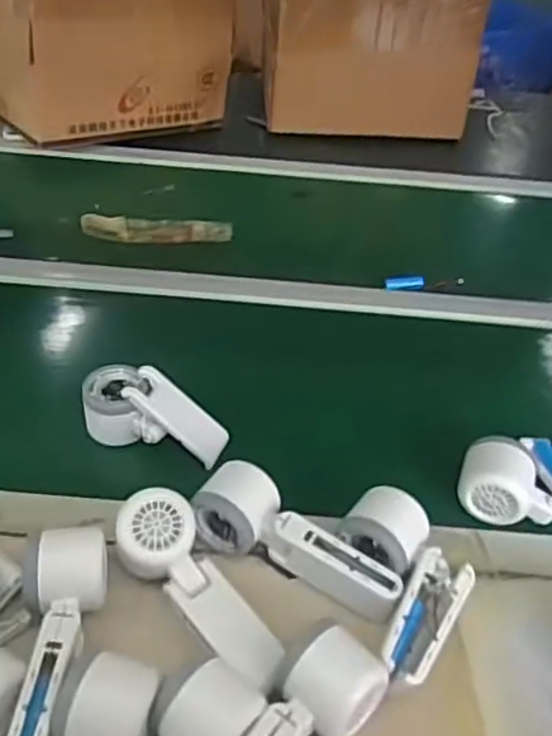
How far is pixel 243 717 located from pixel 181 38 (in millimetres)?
978

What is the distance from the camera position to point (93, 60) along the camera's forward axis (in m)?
1.015

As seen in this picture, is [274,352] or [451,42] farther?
[451,42]

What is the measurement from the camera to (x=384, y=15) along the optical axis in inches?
43.15

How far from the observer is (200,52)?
1105 millimetres

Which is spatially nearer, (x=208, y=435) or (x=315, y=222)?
(x=208, y=435)

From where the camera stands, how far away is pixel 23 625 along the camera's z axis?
0.500 m

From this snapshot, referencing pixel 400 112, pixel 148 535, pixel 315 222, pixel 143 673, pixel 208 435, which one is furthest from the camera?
pixel 400 112

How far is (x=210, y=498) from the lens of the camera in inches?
21.16

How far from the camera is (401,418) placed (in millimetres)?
729

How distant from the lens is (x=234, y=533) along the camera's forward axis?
0.533 metres

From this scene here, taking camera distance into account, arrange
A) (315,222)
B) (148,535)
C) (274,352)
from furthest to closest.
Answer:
(315,222) → (274,352) → (148,535)

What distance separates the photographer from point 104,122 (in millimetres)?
1075

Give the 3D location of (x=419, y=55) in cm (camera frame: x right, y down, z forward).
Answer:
(23.3, -50.8, 113.4)

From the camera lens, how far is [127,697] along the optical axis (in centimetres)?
42.7

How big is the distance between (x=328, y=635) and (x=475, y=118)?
106.4 centimetres

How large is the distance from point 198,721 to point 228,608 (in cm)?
8.7

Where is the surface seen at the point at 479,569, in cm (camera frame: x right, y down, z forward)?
(16.5, 16.3, 58.0)

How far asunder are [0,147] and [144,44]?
28.1 cm

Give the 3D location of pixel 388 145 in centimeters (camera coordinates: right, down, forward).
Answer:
(19.8, -39.4, 124.0)

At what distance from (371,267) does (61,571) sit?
73.4 centimetres

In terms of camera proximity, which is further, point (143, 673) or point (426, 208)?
point (426, 208)

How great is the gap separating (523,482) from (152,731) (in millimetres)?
343
